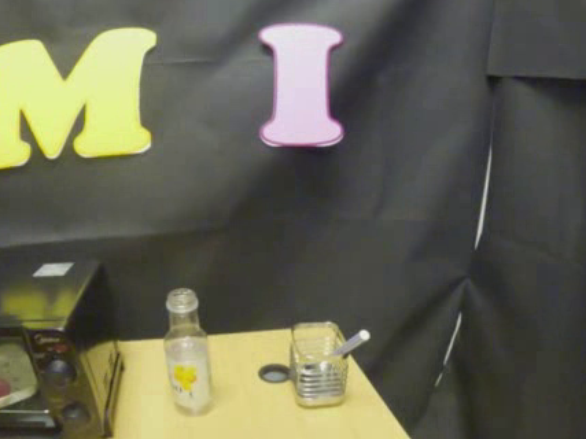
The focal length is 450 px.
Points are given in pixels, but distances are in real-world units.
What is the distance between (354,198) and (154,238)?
40.1 centimetres

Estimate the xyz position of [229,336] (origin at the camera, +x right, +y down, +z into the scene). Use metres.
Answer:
(-0.116, 0.237, 0.757)

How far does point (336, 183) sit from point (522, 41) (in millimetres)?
555

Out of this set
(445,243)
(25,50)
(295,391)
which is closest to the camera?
(295,391)

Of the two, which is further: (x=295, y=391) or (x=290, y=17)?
(x=290, y=17)

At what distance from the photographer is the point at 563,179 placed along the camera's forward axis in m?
0.707

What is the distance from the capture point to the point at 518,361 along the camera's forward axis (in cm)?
77.1

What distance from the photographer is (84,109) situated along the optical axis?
29.23 inches

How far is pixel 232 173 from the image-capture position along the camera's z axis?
81.6 cm

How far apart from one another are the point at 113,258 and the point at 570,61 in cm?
97.1

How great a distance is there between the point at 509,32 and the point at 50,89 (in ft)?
3.131

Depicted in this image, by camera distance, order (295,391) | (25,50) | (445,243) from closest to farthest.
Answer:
1. (295,391)
2. (25,50)
3. (445,243)

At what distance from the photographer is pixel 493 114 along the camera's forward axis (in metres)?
0.900

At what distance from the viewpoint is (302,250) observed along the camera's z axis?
86.6 cm

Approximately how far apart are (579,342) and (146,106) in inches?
36.61

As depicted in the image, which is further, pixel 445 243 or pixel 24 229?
pixel 445 243

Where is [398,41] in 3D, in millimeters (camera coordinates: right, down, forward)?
(216, -450, 862)

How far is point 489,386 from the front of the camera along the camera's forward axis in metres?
0.839

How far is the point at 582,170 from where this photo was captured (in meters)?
0.660

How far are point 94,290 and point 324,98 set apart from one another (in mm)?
578

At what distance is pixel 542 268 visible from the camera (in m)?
0.744

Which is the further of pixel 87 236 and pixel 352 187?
pixel 352 187

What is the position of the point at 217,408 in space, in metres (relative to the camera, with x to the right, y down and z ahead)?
(-0.108, 0.289, 0.541)
